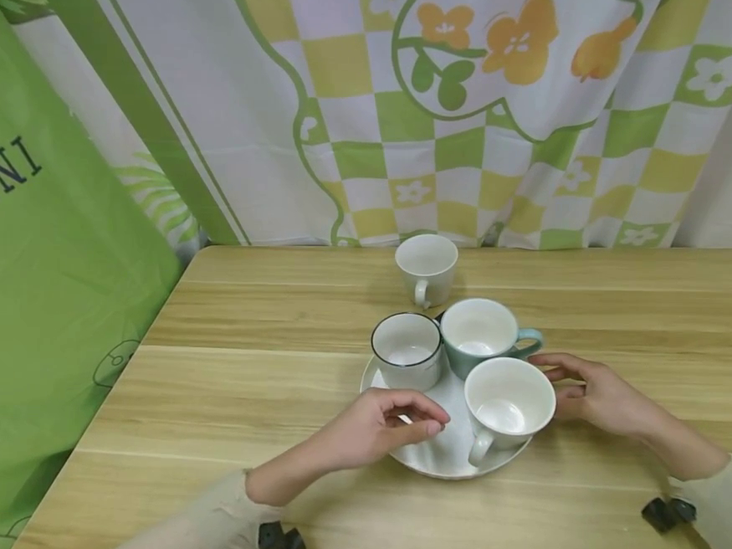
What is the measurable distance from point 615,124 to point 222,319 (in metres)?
0.659

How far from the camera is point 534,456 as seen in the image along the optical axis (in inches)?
18.16

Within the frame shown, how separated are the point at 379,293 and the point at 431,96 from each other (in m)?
0.342

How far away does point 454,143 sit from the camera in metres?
0.559

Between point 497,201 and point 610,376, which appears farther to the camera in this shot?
point 497,201

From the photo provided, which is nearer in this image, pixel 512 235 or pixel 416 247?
pixel 416 247

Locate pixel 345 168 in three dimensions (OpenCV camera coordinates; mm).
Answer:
(-30, -174, 610)

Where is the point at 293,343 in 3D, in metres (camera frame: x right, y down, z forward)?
(-0.109, 0.117, 0.636)

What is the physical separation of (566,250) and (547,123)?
0.285 meters

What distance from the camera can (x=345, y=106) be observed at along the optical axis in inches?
20.72

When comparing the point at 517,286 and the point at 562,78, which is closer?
the point at 562,78

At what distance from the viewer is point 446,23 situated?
42.8 cm

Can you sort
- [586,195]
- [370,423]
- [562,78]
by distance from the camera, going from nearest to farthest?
[370,423], [562,78], [586,195]

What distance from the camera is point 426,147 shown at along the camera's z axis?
55.9 centimetres

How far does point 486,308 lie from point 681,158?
0.359 m

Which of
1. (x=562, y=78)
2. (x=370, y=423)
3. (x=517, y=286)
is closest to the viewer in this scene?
(x=370, y=423)

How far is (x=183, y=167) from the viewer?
0.671 metres

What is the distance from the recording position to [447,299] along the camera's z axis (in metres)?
0.637

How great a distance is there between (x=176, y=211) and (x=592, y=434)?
787 mm

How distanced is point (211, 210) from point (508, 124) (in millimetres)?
520

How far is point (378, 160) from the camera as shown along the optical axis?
584mm

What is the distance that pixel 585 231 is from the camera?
0.642 meters

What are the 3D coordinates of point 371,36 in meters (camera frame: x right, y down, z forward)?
(0.008, -0.298, 0.461)
